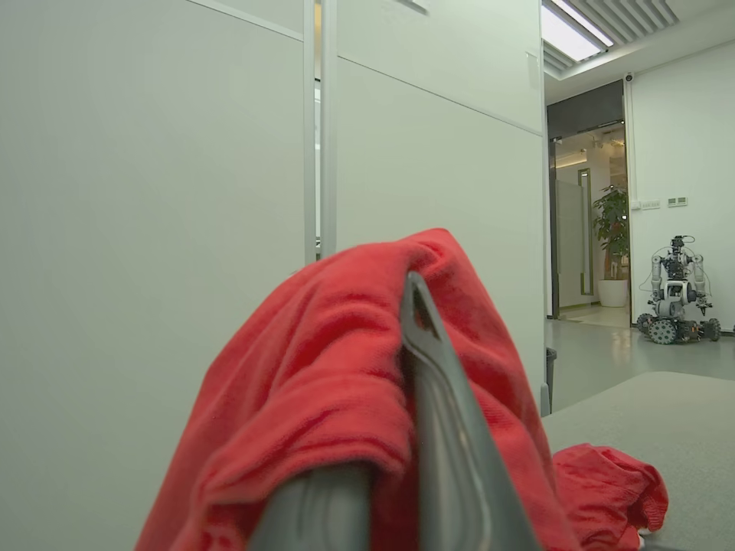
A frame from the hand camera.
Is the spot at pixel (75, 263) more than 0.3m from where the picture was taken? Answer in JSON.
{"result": true}
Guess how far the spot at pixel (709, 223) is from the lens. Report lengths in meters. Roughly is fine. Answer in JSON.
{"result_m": 3.1}
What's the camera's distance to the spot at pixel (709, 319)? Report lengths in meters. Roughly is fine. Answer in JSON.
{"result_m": 3.1}
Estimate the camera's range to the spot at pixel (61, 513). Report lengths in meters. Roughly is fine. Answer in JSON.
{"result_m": 0.6}
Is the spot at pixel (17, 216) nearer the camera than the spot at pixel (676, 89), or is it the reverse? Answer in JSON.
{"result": "spot at pixel (17, 216)"}
